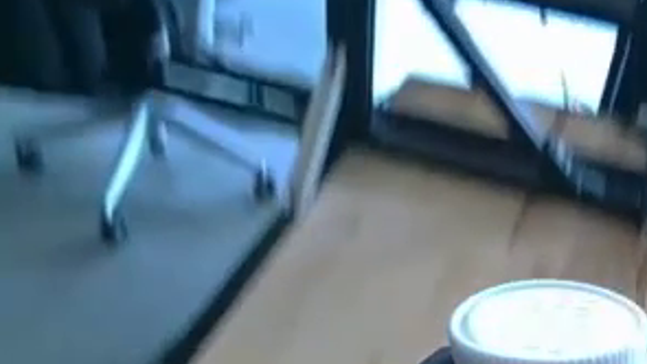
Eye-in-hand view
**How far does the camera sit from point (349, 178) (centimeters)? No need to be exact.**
Maybe 70 centimeters.

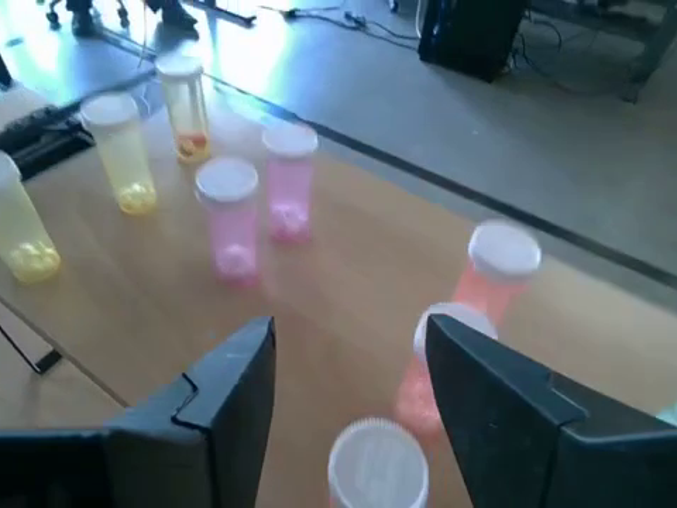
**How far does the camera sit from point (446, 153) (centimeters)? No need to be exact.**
Maybe 201 centimeters.

